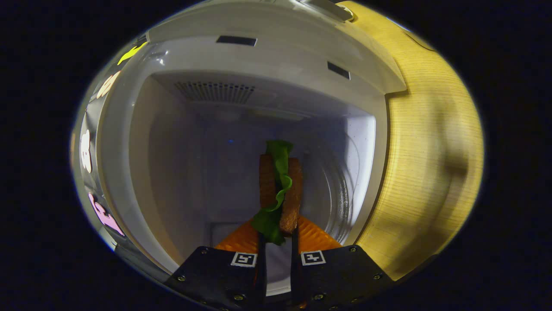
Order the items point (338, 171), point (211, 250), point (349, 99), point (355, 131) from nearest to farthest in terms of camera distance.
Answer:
point (211, 250) → point (349, 99) → point (355, 131) → point (338, 171)

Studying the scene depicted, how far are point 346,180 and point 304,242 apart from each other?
95mm

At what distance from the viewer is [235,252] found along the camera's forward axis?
63mm

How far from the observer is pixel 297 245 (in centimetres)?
7.7

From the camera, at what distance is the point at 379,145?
0.110m

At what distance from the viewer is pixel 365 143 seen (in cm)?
11.8

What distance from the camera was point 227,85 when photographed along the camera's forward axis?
69 mm

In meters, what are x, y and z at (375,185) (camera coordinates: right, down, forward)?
(0.111, 0.035, 0.123)

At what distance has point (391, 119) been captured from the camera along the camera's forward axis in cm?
11.9

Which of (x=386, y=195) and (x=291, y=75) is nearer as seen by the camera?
(x=291, y=75)

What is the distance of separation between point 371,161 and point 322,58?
0.114m

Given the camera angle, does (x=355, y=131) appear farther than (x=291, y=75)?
Yes

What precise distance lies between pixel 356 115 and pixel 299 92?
0.068m

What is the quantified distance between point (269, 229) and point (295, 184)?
0.051m

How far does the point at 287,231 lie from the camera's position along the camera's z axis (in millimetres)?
97

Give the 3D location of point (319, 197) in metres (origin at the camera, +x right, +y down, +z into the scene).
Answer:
(0.060, 0.063, 0.180)

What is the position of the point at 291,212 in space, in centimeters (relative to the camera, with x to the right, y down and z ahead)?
(1.3, 5.2, 10.8)

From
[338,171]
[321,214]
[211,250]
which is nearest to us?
[211,250]

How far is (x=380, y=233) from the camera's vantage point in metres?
0.125

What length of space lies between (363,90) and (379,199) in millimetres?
153

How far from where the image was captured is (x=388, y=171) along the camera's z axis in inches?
5.15

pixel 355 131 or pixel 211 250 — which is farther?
pixel 355 131

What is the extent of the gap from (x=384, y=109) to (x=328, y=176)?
0.115m
